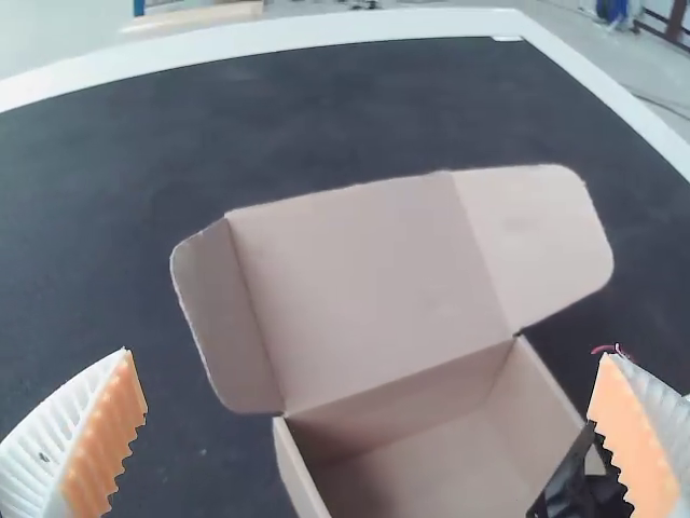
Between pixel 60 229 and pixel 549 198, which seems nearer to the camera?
pixel 549 198

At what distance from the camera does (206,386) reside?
43.8 cm

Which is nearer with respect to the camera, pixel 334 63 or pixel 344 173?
pixel 344 173

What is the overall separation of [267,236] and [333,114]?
1.333 feet

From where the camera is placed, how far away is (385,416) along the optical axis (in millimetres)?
384

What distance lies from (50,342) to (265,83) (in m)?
0.473

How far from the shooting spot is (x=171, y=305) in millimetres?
489

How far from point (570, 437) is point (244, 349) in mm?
212

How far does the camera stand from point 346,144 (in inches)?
26.79

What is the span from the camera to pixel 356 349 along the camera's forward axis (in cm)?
35.5

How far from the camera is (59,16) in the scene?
282.6 centimetres

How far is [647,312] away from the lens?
54.3cm

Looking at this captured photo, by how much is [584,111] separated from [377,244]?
58.8 centimetres

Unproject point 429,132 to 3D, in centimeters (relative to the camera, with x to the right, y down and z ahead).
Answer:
(7.1, -17.0, 71.8)

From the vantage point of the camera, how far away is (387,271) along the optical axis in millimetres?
376

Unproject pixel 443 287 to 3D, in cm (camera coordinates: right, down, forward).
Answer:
(4.7, 1.1, 38.6)

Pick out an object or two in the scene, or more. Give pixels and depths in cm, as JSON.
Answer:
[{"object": "lid", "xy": [400, 282], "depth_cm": 37.7}]

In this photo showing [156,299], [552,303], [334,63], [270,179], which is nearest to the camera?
[552,303]
